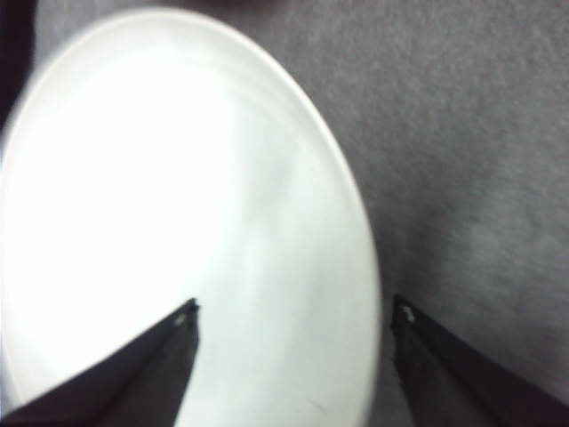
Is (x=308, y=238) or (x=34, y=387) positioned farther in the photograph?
(x=34, y=387)

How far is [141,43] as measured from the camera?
0.537 feet

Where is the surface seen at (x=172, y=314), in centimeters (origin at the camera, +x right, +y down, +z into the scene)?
(-3.4, 2.8, 11.2)

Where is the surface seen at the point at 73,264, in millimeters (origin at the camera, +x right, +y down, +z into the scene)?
(-115, 27, 210)

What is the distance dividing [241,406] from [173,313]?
70mm

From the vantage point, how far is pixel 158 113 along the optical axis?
0.176 meters

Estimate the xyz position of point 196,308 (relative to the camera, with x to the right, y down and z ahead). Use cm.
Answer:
(-3.0, 2.9, 12.3)

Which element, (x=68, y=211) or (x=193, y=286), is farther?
(x=68, y=211)

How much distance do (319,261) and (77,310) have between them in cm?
14.2

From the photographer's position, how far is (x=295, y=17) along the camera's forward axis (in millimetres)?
144

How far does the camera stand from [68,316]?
211mm

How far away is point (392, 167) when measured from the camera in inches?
5.10

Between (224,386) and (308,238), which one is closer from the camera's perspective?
(308,238)

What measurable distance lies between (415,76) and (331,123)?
0.100ft

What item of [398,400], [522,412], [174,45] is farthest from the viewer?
[174,45]

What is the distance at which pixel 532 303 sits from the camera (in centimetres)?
11.3

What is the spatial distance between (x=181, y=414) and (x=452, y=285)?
130 mm

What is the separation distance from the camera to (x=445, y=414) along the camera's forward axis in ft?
0.293

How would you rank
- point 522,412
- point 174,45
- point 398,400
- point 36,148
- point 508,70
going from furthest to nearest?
point 36,148 → point 174,45 → point 398,400 → point 508,70 → point 522,412

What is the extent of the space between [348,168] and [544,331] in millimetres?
74

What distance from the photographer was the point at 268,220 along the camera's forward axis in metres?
0.151

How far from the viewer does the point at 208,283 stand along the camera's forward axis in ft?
0.552

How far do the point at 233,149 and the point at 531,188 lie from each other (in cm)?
10.1
